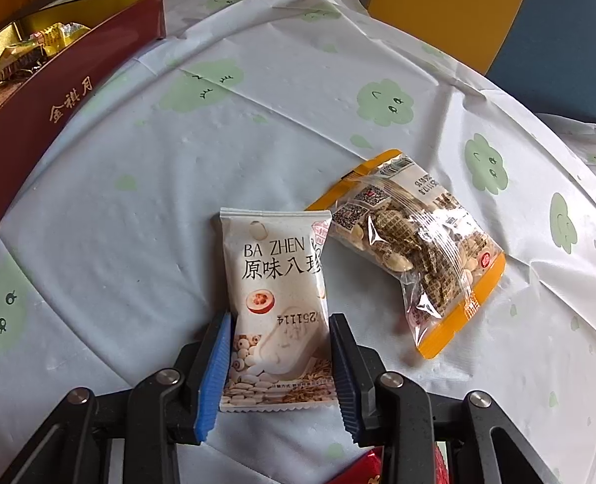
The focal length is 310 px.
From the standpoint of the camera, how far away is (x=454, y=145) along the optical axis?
0.199 metres

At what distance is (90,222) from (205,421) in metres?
0.115

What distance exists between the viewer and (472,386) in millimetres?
123

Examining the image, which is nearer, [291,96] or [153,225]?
[153,225]

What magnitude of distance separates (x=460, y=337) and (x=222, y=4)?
1.250 ft

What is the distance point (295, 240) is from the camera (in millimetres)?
127

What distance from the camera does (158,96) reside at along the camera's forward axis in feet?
0.563

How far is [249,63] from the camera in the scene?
0.201 m

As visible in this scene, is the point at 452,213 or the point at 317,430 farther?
the point at 452,213

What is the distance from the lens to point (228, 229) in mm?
132

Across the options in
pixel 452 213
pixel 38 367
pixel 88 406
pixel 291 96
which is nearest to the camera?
pixel 88 406

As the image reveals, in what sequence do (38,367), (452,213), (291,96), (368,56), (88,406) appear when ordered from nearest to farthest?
(88,406) → (38,367) → (452,213) → (291,96) → (368,56)

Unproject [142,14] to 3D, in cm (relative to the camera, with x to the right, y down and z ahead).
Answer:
(-12.0, -18.4, 16.9)

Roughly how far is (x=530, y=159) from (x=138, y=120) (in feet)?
1.070

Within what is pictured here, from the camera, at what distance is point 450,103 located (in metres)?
0.224

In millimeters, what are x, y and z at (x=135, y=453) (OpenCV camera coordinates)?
(-34, 46, 47)

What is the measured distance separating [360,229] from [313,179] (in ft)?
0.144

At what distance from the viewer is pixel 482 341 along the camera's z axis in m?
0.135

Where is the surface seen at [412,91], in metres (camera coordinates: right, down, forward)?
(0.098, -0.126, 0.222)

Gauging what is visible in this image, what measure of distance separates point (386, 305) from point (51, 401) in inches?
6.39

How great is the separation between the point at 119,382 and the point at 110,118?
0.524 feet

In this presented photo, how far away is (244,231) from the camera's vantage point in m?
0.131

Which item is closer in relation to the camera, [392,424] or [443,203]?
[392,424]
